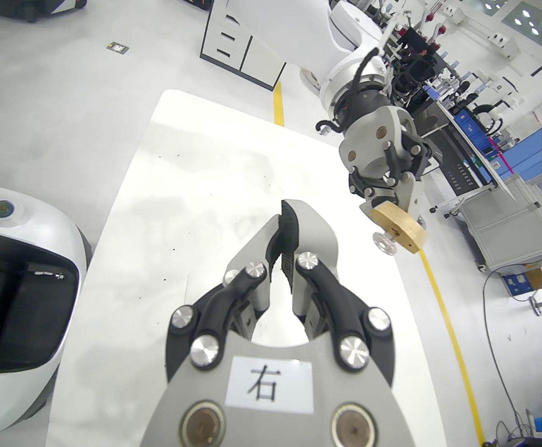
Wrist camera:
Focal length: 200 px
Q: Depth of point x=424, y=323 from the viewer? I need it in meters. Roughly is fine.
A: Approx. 1.6 m.
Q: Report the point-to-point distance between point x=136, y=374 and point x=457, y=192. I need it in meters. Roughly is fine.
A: Approx. 3.5 m.
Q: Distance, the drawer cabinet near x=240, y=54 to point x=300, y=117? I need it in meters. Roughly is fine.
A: Approx. 0.9 m.
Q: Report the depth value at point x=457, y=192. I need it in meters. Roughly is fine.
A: Approx. 2.6 m.
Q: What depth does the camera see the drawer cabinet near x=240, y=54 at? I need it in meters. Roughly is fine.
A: Approx. 1.9 m.
